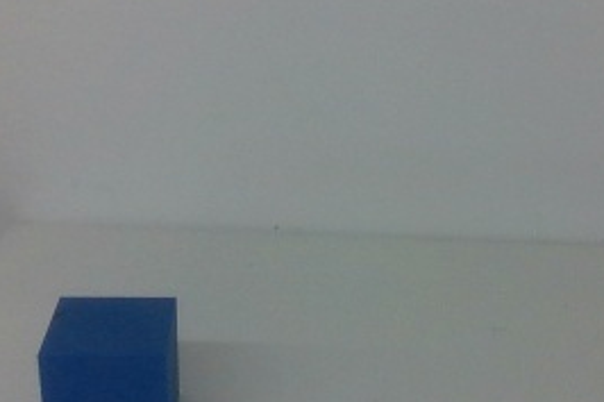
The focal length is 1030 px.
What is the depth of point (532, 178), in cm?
63.9
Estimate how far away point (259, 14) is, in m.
0.601
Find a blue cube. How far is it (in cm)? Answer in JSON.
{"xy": [107, 350], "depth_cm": 41.8}
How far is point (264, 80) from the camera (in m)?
0.618
